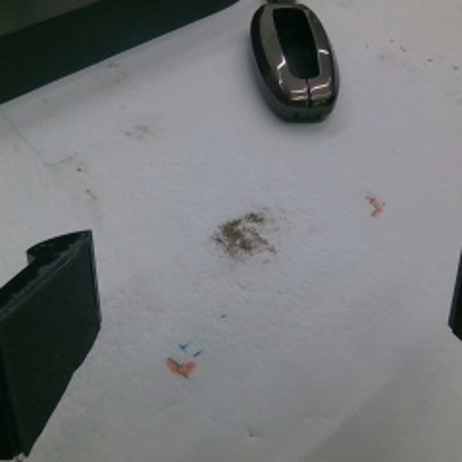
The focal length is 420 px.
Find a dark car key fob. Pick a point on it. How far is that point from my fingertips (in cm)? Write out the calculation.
Where the fingertips would meet: pixel (268, 258), depth ≈ 11.4 cm
Dark car key fob: pixel (293, 52), depth ≈ 20.8 cm
Ahead = object depth - fingertip depth = 20.8 - 11.4 = 9.4 cm
Right of the fingertips ≈ 2.0 cm
Down from the fingertips ≈ -9.6 cm
Straight-line distance = √(ahead² + right² + down²) = √(9.4² + 2.0² + (-9.6)²) = 13.6 cm
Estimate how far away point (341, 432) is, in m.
0.123
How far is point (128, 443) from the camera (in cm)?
11.9
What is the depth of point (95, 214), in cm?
16.6
